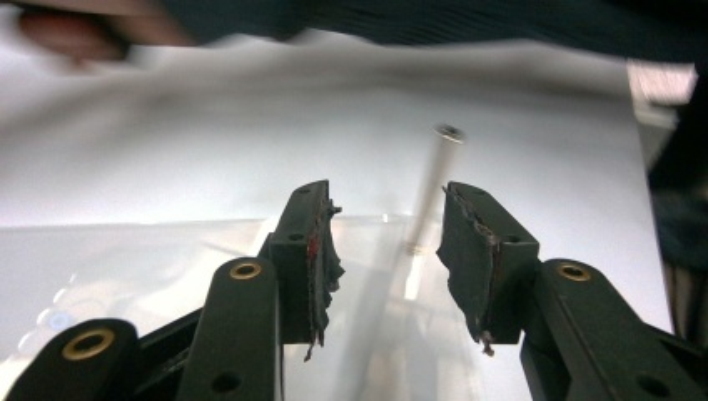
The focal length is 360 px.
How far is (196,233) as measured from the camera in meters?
0.17

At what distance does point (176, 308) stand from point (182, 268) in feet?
0.06

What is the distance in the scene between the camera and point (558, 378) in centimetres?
6.6

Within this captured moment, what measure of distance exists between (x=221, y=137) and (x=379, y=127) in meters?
0.09

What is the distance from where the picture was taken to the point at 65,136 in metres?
0.20

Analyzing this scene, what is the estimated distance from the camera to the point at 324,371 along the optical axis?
5.18 inches

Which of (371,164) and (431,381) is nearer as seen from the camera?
(431,381)

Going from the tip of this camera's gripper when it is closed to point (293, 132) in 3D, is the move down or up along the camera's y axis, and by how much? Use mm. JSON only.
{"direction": "up", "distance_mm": 40}

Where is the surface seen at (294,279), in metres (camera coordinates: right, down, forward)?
(-0.012, 0.016, 0.076)

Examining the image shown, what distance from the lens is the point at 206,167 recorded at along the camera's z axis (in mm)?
188

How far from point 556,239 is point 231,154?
164mm

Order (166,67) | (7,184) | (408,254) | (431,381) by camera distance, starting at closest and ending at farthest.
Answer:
1. (431,381)
2. (408,254)
3. (7,184)
4. (166,67)

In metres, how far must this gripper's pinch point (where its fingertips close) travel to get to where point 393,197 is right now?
0.06

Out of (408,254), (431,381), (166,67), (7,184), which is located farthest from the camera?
(166,67)

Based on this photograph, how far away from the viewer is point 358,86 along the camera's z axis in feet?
0.73

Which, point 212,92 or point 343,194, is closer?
point 343,194

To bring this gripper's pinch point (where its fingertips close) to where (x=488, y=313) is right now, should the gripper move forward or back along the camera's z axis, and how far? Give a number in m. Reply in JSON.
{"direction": "back", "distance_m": 0.034}

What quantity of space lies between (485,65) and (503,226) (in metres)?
0.18

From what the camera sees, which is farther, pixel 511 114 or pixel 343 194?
pixel 511 114

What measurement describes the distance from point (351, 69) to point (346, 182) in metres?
0.09

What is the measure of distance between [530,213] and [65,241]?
0.21m

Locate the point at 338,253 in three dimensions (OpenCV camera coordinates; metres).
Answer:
(-0.007, 0.023, 0.159)

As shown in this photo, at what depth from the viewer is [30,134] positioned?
0.677 feet

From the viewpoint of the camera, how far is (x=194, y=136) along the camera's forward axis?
20.2cm

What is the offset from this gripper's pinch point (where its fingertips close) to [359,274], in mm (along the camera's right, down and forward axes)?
(-7, 29, 41)

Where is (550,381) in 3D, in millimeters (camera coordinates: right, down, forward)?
(36, 33, 66)

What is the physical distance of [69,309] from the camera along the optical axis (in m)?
0.15
